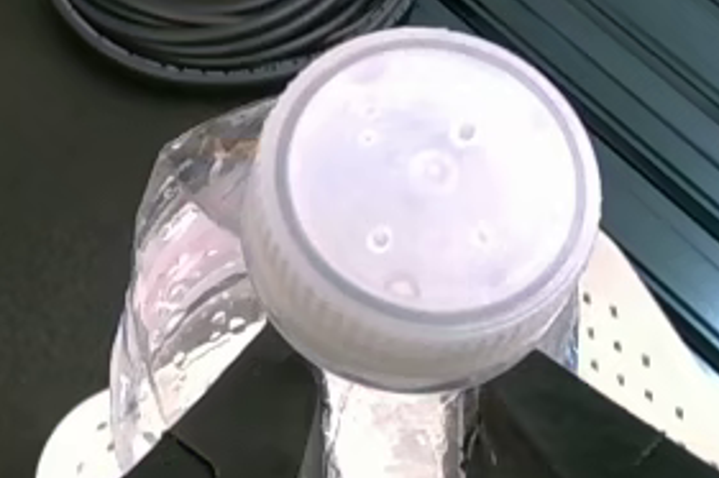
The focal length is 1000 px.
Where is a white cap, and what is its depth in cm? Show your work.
Position in the image: (423, 198)
Edges: (256, 163), (586, 257)
Size in pixels = √((586 − 256)² + (257 − 163)²) = 343 px
Physical size ≈ 2.7 cm
Depth = focal length × physical size / size in pixels = 1000 × 2.7 / 343 = 7.9 cm
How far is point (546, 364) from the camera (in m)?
0.09
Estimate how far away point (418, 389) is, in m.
0.08
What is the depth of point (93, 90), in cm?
39.8
